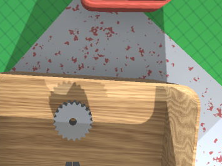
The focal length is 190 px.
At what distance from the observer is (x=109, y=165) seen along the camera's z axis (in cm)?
31.3

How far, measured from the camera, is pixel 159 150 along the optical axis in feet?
1.064

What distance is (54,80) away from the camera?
286mm

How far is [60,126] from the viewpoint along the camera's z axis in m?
0.274

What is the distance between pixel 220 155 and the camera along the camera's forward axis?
344 mm

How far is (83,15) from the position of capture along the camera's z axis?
0.944 ft

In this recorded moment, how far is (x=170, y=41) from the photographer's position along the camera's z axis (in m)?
0.314

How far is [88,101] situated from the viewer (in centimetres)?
29.8

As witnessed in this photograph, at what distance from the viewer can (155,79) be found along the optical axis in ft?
1.035
